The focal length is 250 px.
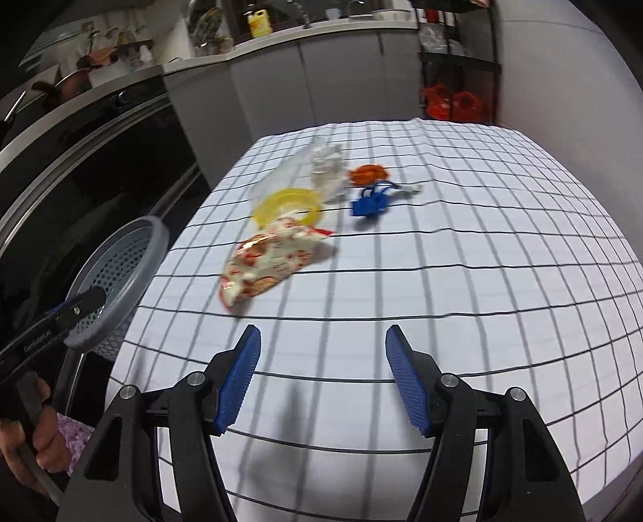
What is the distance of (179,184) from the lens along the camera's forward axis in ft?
2.157

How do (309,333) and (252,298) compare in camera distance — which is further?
(252,298)

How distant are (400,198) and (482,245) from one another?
109 millimetres

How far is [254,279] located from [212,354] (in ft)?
0.241

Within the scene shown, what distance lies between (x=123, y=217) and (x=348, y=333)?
619mm

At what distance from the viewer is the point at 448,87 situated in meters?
0.633

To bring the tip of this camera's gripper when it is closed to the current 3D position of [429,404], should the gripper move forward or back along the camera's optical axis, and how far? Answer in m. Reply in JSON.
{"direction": "back", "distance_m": 0.064}

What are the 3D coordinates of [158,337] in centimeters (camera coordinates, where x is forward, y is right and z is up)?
(19.9, -16.4, -6.4)

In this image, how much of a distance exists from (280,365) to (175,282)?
172 mm

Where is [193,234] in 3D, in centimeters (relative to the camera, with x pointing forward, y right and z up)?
(30.5, -17.9, 5.4)

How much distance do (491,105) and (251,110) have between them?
42.12 inches

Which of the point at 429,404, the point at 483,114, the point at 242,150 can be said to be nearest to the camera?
the point at 429,404

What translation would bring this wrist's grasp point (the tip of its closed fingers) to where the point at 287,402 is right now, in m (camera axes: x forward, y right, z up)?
(0.018, -0.024, -0.049)

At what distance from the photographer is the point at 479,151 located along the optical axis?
33.1 centimetres

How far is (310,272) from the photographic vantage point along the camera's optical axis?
0.219 m

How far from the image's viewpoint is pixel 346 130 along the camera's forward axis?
1.519ft

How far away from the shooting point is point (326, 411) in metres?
0.139

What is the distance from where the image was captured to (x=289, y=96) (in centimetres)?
94.5

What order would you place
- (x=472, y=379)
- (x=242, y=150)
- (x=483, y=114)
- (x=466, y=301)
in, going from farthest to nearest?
1. (x=242, y=150)
2. (x=483, y=114)
3. (x=466, y=301)
4. (x=472, y=379)

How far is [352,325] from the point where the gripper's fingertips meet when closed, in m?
0.052

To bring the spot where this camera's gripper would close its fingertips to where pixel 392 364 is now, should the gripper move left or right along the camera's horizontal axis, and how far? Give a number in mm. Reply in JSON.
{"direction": "right", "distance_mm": 32}

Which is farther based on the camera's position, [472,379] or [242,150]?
[242,150]

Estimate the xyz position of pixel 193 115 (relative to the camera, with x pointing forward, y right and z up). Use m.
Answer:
(0.669, -0.468, 0.571)

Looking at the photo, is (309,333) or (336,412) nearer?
(336,412)

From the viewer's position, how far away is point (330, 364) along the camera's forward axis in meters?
0.160

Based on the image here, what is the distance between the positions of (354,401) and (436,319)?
0.082 meters

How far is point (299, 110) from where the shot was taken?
0.997 metres
